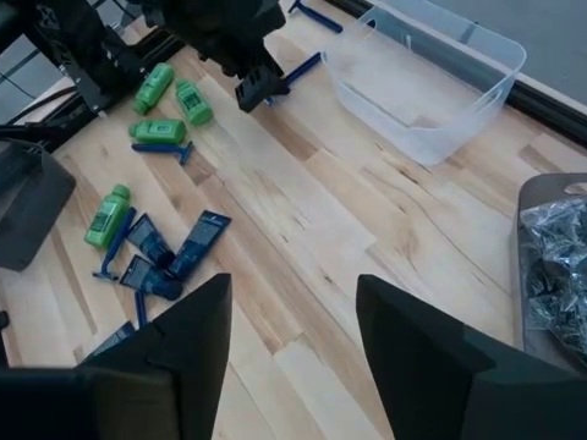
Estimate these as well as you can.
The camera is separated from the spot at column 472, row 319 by 0.411 meters.
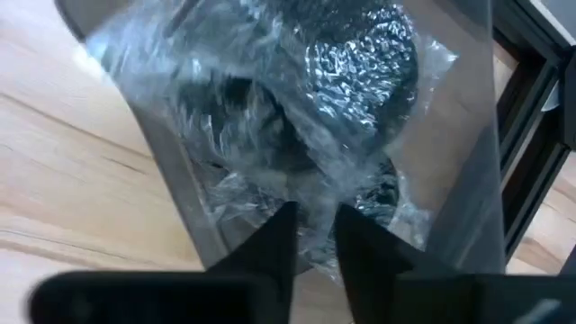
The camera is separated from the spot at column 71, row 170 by 0.153 meters.
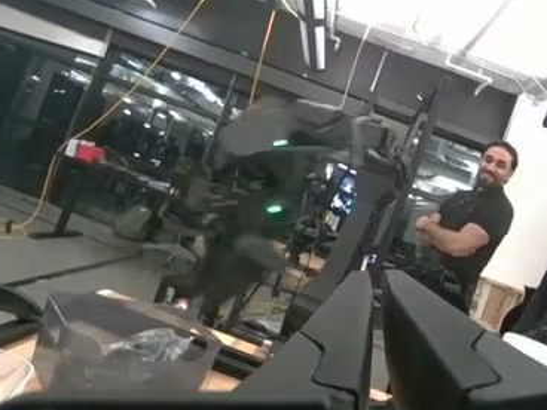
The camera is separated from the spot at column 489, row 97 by 4.239 meters.
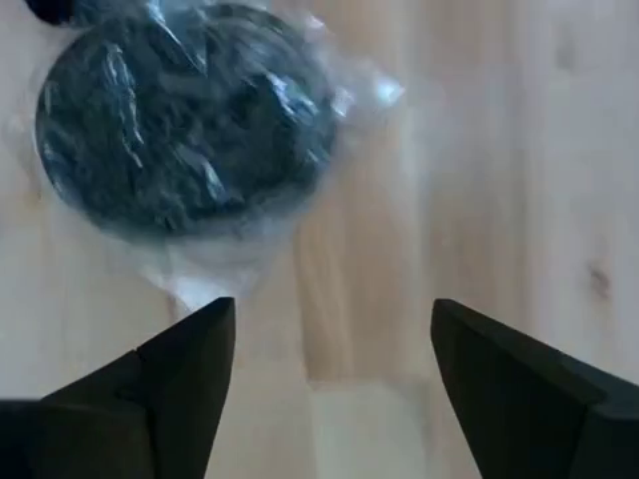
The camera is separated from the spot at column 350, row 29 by 0.141 meters.
